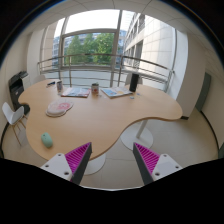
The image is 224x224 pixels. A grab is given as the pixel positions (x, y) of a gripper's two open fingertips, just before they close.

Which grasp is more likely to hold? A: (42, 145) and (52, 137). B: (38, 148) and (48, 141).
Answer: A

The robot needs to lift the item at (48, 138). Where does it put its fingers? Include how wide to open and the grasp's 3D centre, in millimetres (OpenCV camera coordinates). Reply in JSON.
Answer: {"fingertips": [[42, 144], [52, 136]], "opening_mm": 83, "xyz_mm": [-342, 152, 345]}

